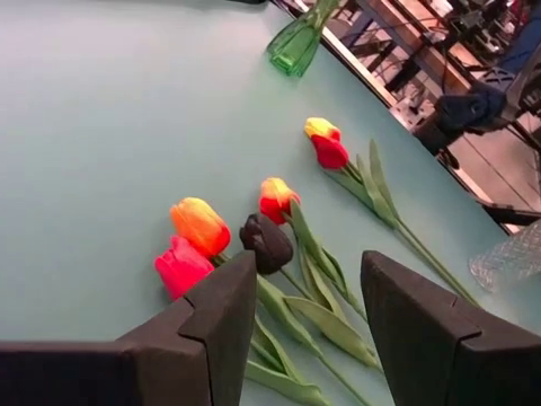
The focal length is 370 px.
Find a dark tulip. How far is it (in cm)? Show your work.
Position in the image: (263, 238)
Endpoints: (250, 216), (280, 266)
Span in pixels = sqrt((280 - 250)**2 + (266 - 216)**2) = 58 px
Real span ~ 4.4 cm
Depth = focal length * real span / span in pixels = 370 * 4.4 / 58 = 28.1 cm
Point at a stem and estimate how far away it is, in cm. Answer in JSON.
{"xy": [326, 362], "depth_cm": 26.9}
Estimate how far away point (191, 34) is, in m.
0.431
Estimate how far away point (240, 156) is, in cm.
35.5
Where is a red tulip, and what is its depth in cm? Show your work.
Position in the image: (183, 266)
Endpoints: (163, 282), (195, 250)
Span in pixels = sqrt((195 - 163)**2 + (282 - 250)**2) = 45 px
Real span ~ 2.7 cm
Depth = focal length * real span / span in pixels = 370 * 2.7 / 45 = 22.2 cm
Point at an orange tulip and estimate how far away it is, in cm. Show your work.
Position in the image: (201, 226)
Endpoints: (178, 204), (223, 250)
Span in pixels = sqrt((223 - 178)**2 + (250 - 204)**2) = 64 px
Real span ~ 4.3 cm
Depth = focal length * real span / span in pixels = 370 * 4.3 / 64 = 24.9 cm
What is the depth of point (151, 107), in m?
0.324
